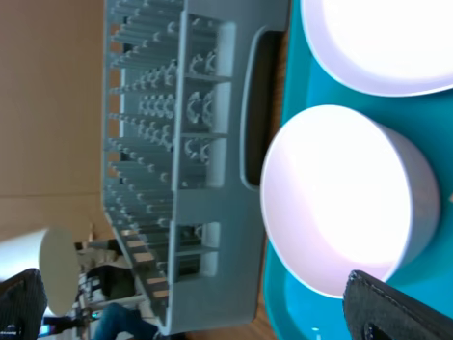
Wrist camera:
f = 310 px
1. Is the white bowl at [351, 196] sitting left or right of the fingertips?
right
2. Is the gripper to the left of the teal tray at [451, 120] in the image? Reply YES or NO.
YES
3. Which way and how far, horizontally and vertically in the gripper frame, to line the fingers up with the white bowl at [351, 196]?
11.5 cm to the right, 4.0 cm down
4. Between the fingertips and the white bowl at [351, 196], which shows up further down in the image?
the fingertips
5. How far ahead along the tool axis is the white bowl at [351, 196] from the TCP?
12.9 cm
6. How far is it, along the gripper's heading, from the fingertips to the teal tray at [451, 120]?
9.7 cm
